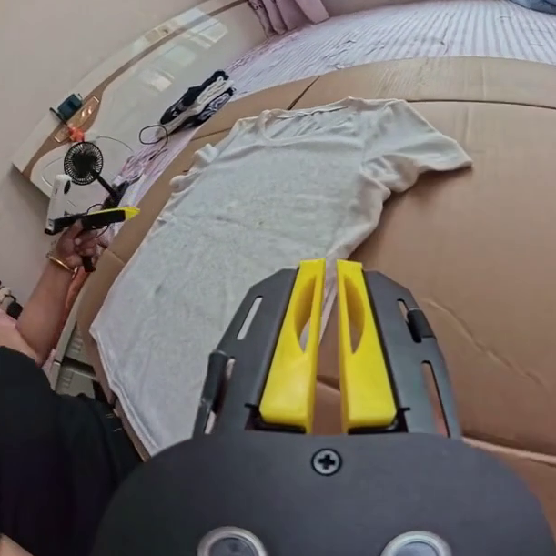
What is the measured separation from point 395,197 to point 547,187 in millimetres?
197

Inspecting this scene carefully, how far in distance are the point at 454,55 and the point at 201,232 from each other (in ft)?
2.624

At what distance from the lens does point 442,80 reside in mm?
353

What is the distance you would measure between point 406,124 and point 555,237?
290 millimetres

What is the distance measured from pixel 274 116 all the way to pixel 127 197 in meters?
0.707

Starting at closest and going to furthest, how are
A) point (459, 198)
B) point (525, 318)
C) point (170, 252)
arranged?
point (525, 318) < point (459, 198) < point (170, 252)

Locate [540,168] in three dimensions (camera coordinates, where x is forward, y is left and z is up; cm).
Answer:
(18.4, -31.7, 13.5)

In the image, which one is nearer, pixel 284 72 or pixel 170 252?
pixel 170 252

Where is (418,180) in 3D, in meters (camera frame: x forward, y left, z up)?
(0.279, -0.177, 0.126)

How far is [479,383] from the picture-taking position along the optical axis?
0.509 ft

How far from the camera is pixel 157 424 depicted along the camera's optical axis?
13.03 inches

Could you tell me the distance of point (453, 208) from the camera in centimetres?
23.5

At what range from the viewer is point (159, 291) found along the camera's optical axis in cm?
45.5

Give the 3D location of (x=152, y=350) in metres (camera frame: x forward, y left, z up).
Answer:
(0.399, 0.213, -0.120)

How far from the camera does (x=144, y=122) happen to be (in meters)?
1.238

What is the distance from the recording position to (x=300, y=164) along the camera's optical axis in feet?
1.366

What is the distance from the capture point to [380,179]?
0.298 metres

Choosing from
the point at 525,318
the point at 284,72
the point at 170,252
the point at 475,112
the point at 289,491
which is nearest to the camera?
the point at 289,491

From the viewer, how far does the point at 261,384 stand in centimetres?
6.9

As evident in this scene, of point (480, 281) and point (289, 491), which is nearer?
point (289, 491)

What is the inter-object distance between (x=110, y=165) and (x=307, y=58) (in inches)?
44.90

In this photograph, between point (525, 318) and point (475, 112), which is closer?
point (525, 318)

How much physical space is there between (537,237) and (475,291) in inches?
3.77
